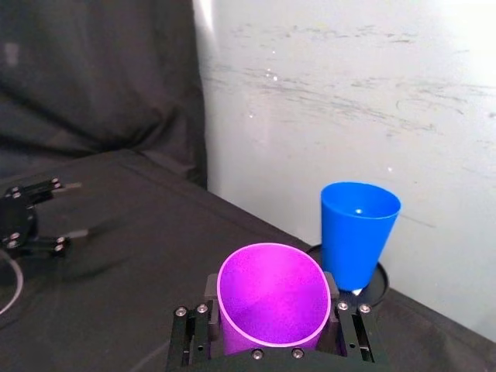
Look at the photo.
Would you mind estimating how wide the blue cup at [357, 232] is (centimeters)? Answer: Roughly 5.2 centimeters
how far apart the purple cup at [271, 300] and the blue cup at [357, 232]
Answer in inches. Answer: Roughly 3.7 inches
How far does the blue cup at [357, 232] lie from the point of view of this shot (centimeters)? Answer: Roughly 22.8 centimeters
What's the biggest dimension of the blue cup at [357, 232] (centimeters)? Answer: Roughly 9.4 centimeters
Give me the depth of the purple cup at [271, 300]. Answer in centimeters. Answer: Roughly 17.1 centimeters
